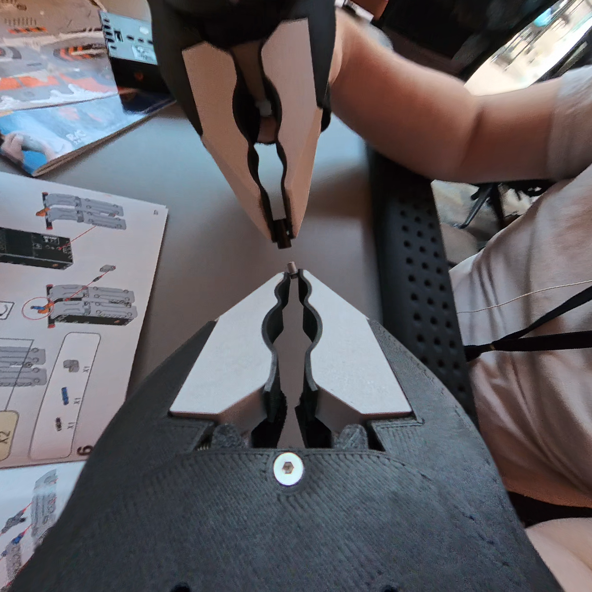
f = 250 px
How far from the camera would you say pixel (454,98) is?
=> 0.267 meters
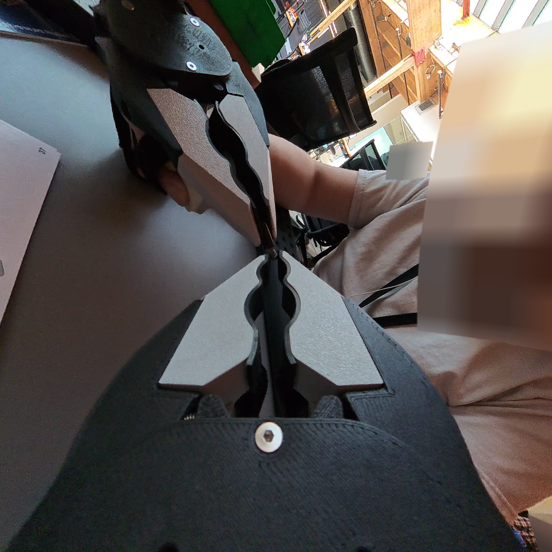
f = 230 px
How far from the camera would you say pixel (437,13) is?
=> 4.293 meters
